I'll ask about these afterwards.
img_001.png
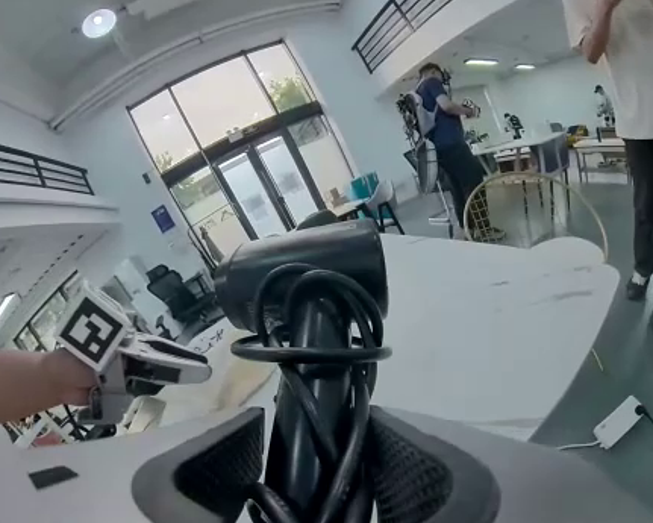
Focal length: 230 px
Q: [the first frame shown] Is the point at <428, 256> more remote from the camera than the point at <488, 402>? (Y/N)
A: Y
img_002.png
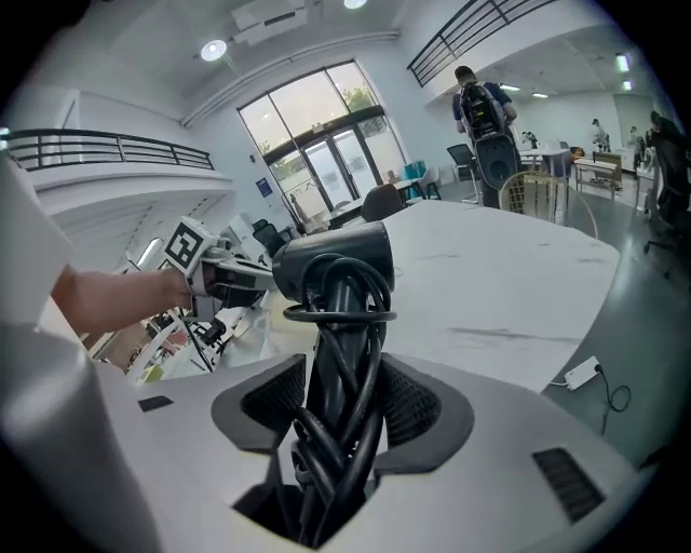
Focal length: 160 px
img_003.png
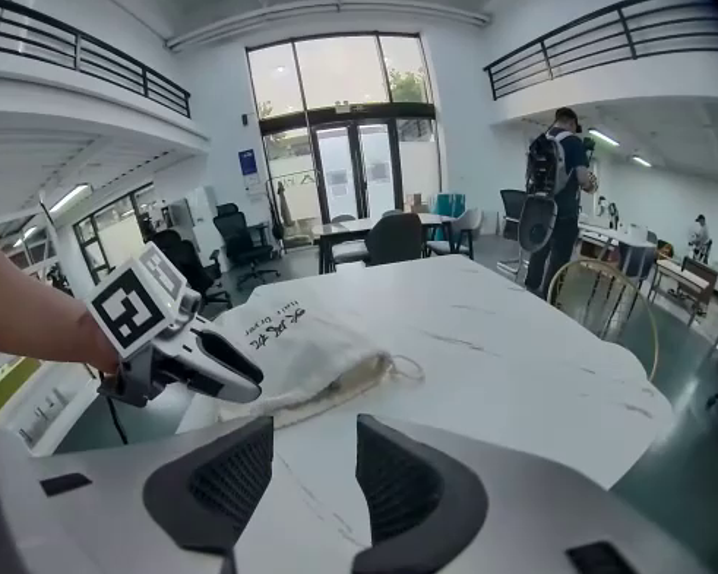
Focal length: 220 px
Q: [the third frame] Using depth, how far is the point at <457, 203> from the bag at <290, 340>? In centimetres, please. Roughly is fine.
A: around 404 cm
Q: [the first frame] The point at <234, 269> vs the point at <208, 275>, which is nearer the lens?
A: the point at <234, 269>
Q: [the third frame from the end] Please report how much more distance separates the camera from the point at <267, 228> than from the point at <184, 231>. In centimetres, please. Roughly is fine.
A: around 77 cm
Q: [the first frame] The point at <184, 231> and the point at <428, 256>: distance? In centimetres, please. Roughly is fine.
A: around 450 cm
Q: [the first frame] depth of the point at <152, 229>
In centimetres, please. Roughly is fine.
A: around 366 cm
